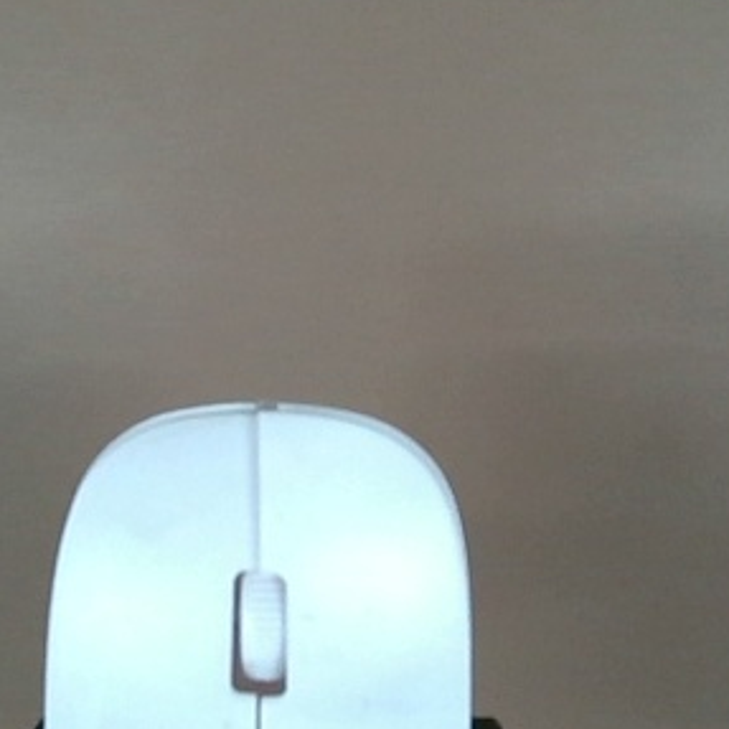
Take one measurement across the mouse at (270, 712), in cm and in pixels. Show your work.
True size: about 5.6 cm
Edges: (46, 712), (471, 712)
Size in pixels = 471 - 46 = 425 px
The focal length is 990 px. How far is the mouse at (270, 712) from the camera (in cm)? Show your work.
Depth = focal length * true size / size in pixels = 990 * 5.6 / 425 = 13.0 cm
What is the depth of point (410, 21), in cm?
27.2
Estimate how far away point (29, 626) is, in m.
0.308
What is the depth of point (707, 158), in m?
0.274
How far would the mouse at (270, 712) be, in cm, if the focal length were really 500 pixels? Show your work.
Depth = focal length * true size / size in pixels = 500 * 5.6 / 425 = 6.6 cm
